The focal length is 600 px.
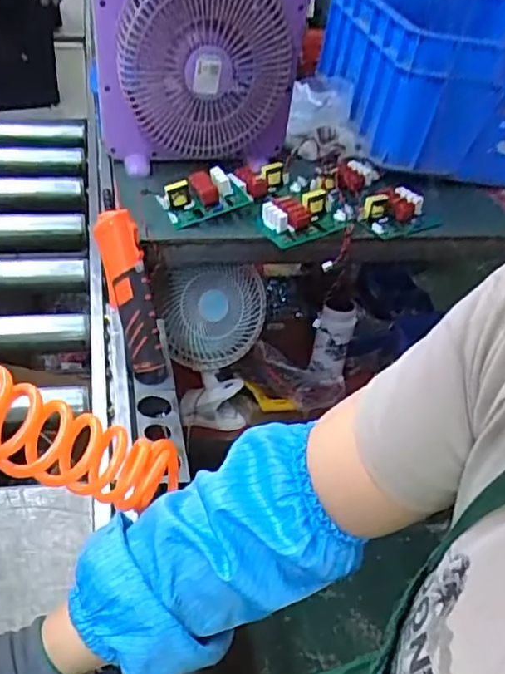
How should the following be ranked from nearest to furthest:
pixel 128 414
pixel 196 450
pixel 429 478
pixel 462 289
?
pixel 429 478
pixel 128 414
pixel 196 450
pixel 462 289

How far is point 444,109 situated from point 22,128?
2.567ft

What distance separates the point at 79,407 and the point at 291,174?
568 millimetres

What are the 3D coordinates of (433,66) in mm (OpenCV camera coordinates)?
(267, -390, 1052)

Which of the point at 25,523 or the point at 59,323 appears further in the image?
the point at 59,323

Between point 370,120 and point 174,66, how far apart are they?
351mm

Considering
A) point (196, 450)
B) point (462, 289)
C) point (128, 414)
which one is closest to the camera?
point (128, 414)

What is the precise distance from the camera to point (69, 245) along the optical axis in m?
1.035

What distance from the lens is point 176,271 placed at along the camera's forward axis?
997 millimetres

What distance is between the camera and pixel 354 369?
133.6 cm

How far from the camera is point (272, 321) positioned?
1.393m

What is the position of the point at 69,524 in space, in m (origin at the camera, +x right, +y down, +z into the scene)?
(-0.164, 0.167, 0.504)

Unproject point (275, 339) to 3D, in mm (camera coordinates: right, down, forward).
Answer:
(47, 17, 1396)

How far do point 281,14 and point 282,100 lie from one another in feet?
0.364

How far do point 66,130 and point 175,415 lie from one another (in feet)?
2.780

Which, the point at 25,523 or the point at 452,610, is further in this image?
the point at 25,523

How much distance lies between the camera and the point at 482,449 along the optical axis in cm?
26.9

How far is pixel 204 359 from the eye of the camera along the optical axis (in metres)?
1.085

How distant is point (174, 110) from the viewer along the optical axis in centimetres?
101.2

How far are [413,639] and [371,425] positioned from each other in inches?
4.28

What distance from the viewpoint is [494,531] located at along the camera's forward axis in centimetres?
24.9

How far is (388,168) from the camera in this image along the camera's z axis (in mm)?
1127

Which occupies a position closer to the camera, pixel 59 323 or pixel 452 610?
pixel 452 610
